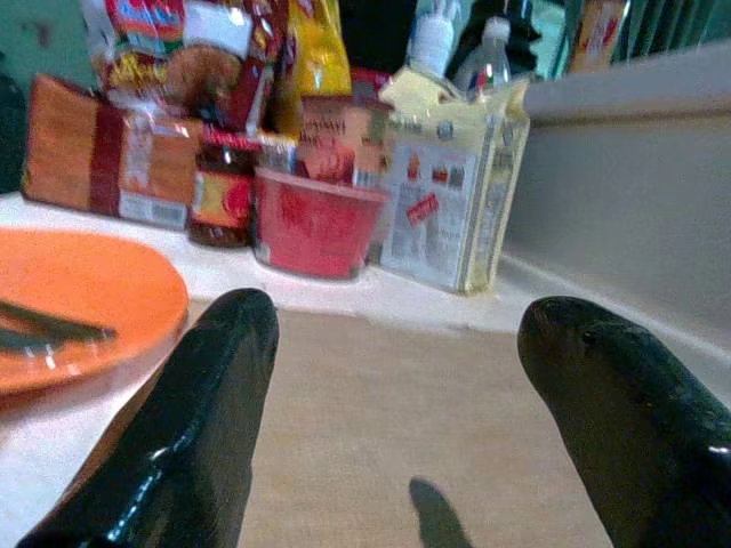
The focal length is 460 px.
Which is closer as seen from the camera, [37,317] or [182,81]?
[37,317]

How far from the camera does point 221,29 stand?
441mm

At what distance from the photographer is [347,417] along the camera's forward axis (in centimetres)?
20.4

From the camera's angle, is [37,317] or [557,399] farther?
[37,317]

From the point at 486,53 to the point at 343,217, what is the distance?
0.30 metres

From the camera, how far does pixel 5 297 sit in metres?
0.23

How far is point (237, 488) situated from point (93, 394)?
0.14 m

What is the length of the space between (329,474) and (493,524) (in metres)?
0.06

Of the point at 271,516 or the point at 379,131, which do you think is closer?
the point at 271,516

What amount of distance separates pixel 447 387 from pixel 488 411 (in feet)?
0.09

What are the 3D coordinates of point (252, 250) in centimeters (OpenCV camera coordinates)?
(-11.6, -2.1, 47.2)

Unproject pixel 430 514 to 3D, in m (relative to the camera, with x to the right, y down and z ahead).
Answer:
(0.022, 0.083, 0.156)

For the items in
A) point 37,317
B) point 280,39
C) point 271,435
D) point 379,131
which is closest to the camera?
point 271,435

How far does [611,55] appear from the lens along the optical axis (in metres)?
0.53

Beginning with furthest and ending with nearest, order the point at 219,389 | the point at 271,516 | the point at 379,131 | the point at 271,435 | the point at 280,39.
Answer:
the point at 280,39 > the point at 379,131 > the point at 271,435 > the point at 271,516 > the point at 219,389

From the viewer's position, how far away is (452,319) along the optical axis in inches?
15.24

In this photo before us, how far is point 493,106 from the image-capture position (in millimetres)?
448

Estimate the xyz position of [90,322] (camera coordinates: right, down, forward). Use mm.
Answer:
(-133, 25, 222)

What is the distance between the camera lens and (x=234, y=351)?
0.07m

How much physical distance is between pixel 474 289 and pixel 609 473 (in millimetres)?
430

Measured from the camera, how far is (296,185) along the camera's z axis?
393 mm

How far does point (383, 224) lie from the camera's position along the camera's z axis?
0.52 m

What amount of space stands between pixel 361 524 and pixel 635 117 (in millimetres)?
436
